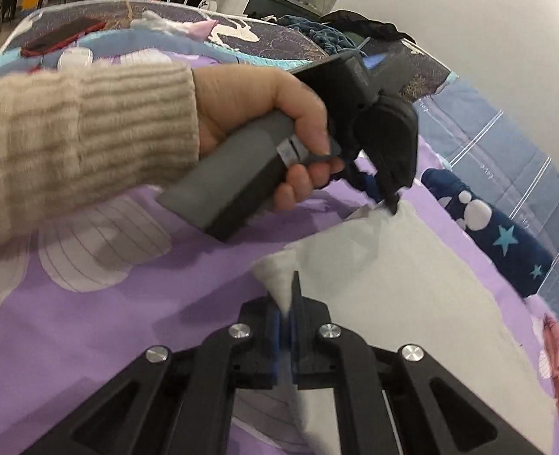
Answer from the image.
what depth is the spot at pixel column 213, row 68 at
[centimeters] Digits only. 11.5
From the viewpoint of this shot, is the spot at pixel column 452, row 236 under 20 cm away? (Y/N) N
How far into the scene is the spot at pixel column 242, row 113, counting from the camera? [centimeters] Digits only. 12.4
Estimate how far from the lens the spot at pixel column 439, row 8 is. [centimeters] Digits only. 88.2
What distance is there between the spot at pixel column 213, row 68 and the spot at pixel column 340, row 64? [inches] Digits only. 2.6
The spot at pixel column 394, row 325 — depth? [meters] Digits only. 0.164
